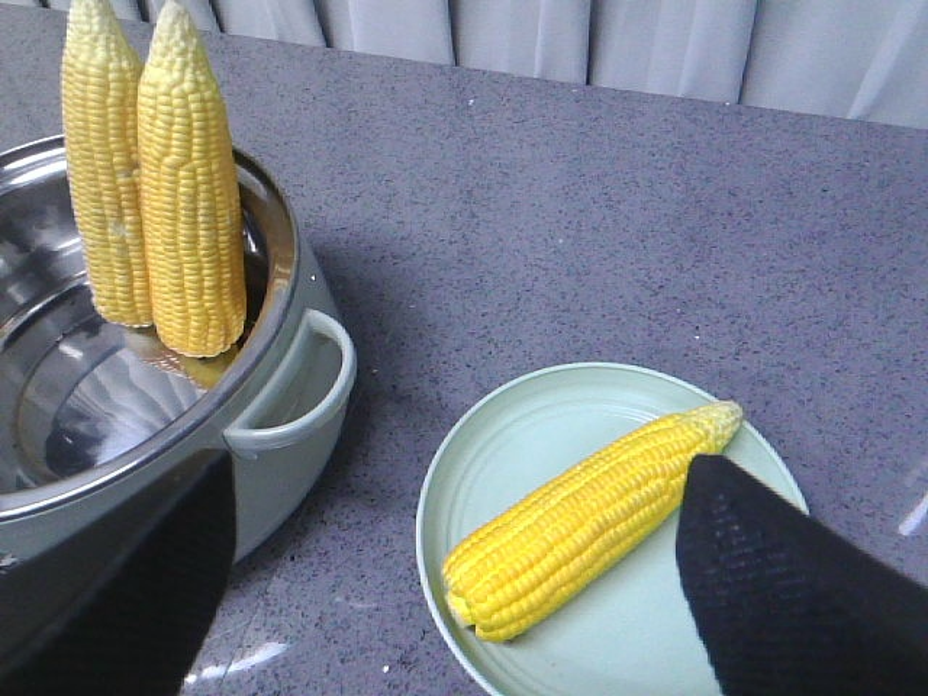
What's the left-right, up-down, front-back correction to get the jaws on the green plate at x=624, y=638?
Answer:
right by 7.8 centimetres, down by 19.6 centimetres, forward by 17.1 centimetres
